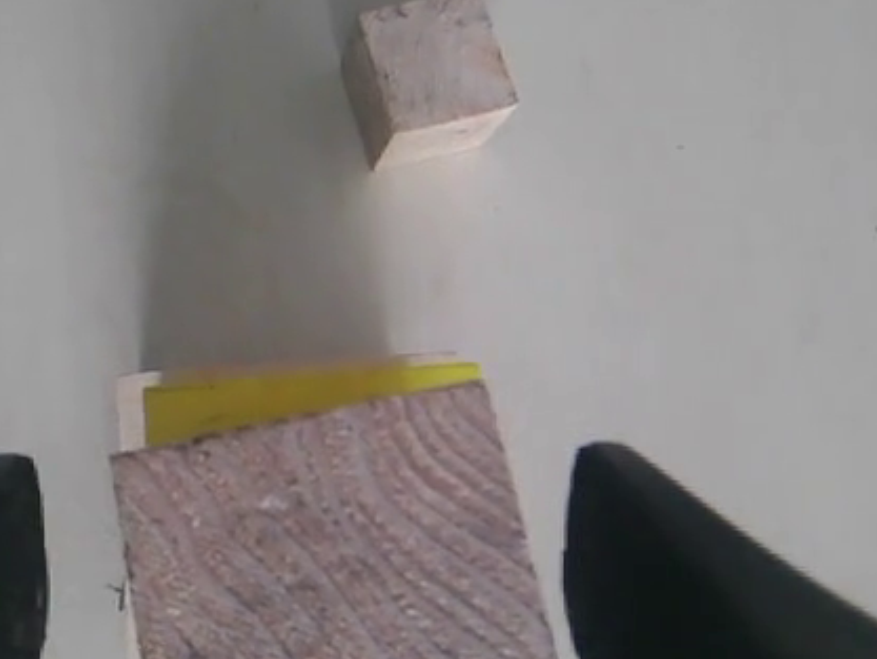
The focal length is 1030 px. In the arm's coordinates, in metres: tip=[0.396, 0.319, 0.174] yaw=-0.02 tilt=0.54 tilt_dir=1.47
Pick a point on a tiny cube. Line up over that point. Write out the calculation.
Tiny cube: pixel (430, 87)
Spot straight below the gripper: (302, 526)
Gap right in the image: about 0.049 m
Gap up in the image: about 0.110 m
Image right, in the arm's axes = (cos(yaw), sin(yaw)) = (cos(-0.02), sin(-0.02)) = (1.000, -0.020)
Image up, in the arm's axes = (-sin(yaw), cos(yaw)) = (0.020, 1.000)
Move = gap right * image right + gap up * image up = 0.049 * (1.000, -0.020) + 0.110 * (0.020, 1.000) = (0.051, 0.109) m
New position = tip + move = (0.396, 0.319) + (0.051, 0.109) = (0.447, 0.428) m
Length of the move = sqrt(0.051^2 + 0.109^2) = 0.120 m
Lined up before the move (within 0.02 m)? 0.120 >= 0.02, so no
